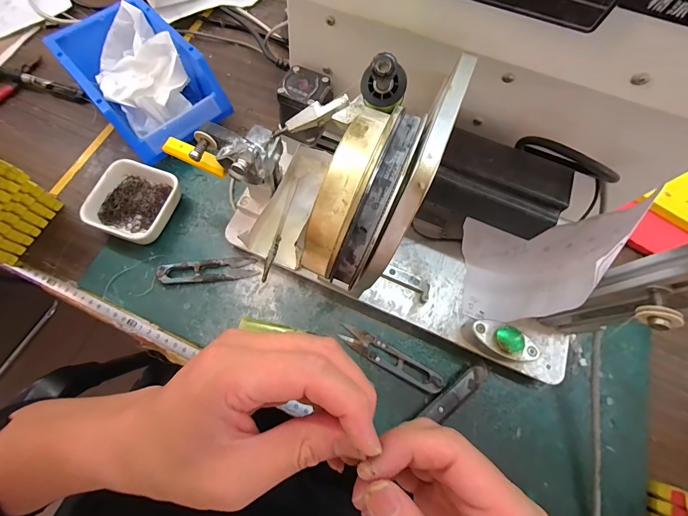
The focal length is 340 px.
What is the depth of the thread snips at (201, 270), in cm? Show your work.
Edge pixels: (155, 278), (258, 269)
Physical size: about 10.8 cm
Size in the image = sqrt((258 - 155)^2 + (278 - 269)^2) = 103 px
Distance = focal length * physical size / size in the image = 340 * 10.8 / 103 = 35.7 cm
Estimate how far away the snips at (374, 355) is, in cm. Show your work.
Edge pixels: (338, 333), (440, 392)
Physical size: about 11.2 cm
Size in the image = sqrt((440 - 338)^2 + (392 - 333)^2) = 118 px
Distance = focal length * physical size / size in the image = 340 * 11.2 / 118 = 32.3 cm
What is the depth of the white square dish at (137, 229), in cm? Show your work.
Edge pixels: (95, 185), (170, 218)
Physical size: about 9.0 cm
Size in the image = sqrt((170 - 95)^2 + (218 - 185)^2) = 82 px
Distance = focal length * physical size / size in the image = 340 * 9.0 / 82 = 37.3 cm
